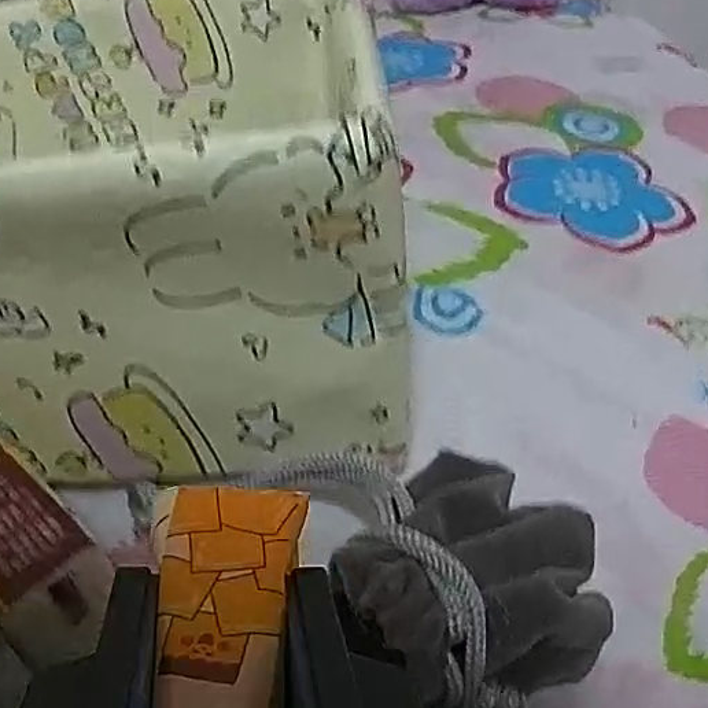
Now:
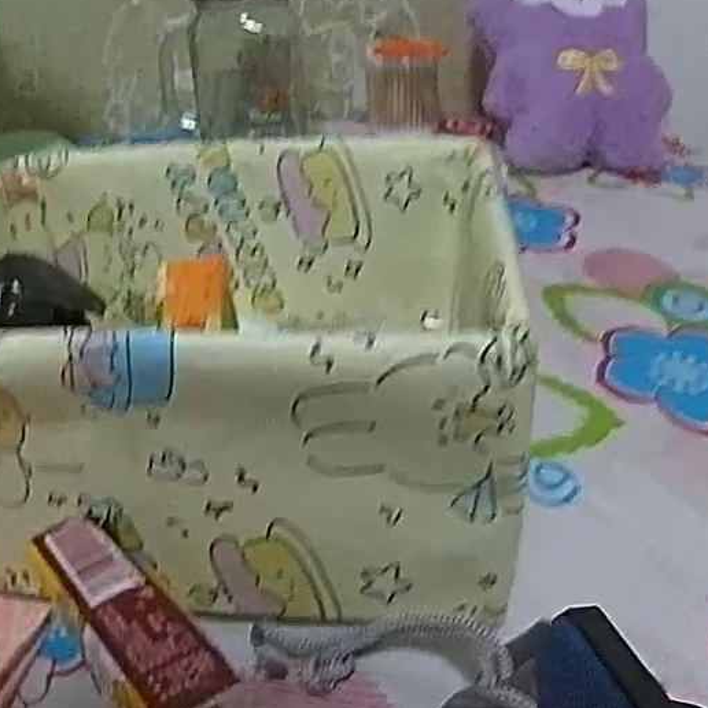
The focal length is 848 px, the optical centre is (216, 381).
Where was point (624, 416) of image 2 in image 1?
[528, 237]
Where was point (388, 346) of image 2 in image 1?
[221, 150]
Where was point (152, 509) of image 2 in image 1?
[0, 372]
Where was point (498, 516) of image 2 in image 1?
[378, 337]
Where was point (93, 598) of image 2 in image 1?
out of view
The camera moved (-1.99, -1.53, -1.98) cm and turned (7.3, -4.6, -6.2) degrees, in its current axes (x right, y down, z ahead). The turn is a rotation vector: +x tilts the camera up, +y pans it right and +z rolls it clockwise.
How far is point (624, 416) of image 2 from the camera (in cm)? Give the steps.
Same point in image 1: (528, 237)
Lens distortion: too large to triangulate
Depth: about 30.1 cm
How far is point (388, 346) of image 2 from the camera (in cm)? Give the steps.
Same point in image 1: (221, 150)
Lens distortion: too large to triangulate
Depth: about 18.2 cm
